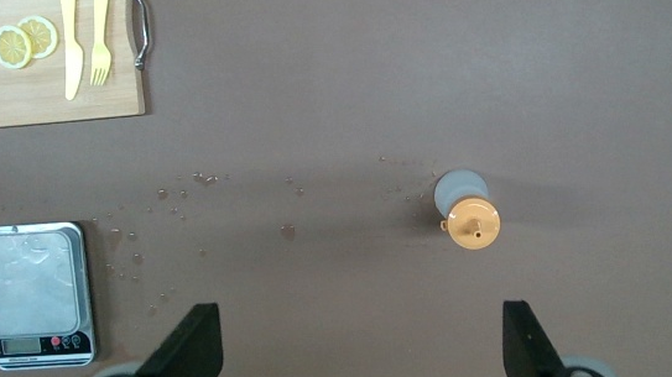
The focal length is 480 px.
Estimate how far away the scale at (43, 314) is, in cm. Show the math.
Real size ≈ 20.1 cm
Edges: (37, 225), (46, 367)
Apparent size = sqrt((46 - 37)^2 + (367 - 225)^2) = 142 px
Distance from the camera = focal length * real size / apparent size = 480 * 20.1 / 142 = 67.9 cm
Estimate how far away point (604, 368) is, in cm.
64.1
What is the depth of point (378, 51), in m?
0.638
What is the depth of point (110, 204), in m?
0.670
